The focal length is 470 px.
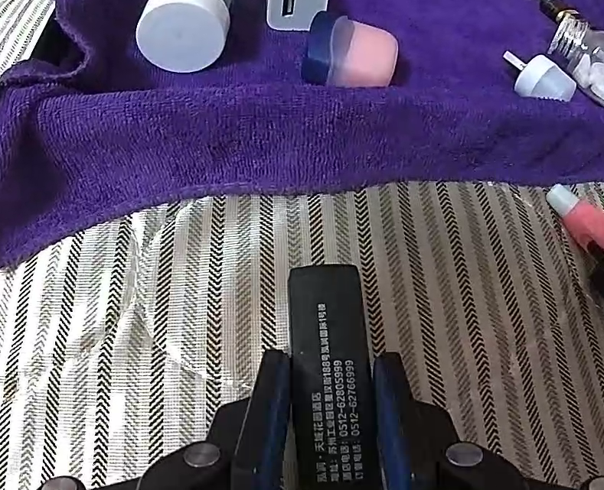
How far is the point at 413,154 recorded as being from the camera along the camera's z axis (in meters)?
0.152

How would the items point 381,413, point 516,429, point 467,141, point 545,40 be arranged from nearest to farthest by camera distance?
point 381,413 → point 516,429 → point 467,141 → point 545,40

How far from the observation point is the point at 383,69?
6.66 inches

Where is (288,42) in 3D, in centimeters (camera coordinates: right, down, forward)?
(-0.7, -9.0, 19.4)

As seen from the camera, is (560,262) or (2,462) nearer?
(2,462)

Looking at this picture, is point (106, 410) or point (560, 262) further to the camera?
point (560, 262)

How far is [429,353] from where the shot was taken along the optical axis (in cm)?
13.4

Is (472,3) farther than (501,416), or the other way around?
(472,3)

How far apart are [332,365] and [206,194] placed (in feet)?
0.237

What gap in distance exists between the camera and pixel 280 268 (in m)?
0.144

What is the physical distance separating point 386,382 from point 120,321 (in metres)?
0.079

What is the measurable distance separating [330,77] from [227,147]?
0.057 m

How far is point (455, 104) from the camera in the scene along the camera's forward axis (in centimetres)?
13.7

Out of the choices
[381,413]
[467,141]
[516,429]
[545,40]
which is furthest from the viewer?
[545,40]

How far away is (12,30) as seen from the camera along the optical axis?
0.660ft

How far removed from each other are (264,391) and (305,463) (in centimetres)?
2.3

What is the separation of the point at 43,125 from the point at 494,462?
0.471ft

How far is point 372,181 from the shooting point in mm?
160

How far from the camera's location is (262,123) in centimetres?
13.5

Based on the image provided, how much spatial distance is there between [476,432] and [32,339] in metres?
0.136

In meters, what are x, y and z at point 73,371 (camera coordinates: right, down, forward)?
(-0.067, 0.037, 0.122)

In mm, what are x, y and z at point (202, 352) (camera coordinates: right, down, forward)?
(-28, 30, 129)

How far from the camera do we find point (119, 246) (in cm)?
14.4
